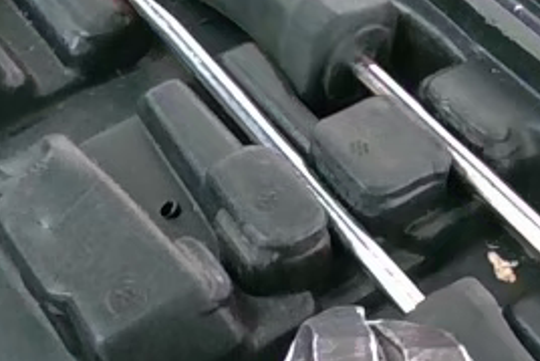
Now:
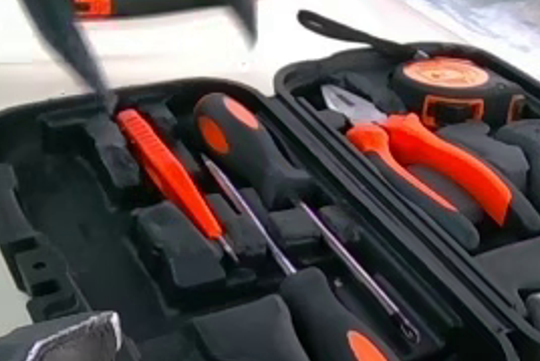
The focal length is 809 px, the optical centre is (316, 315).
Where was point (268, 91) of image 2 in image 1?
out of view
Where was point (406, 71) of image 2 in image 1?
out of view
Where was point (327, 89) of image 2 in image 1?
out of view
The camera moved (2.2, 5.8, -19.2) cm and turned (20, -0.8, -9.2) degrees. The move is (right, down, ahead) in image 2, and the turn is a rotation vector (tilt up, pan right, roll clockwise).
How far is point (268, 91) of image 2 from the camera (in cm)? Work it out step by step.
Match in image 1: out of view, so can't triangulate
Depth by eye: about 47.0 cm
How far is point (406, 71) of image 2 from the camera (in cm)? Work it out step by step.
Match in image 1: out of view, so can't triangulate
Depth by eye: about 42.9 cm
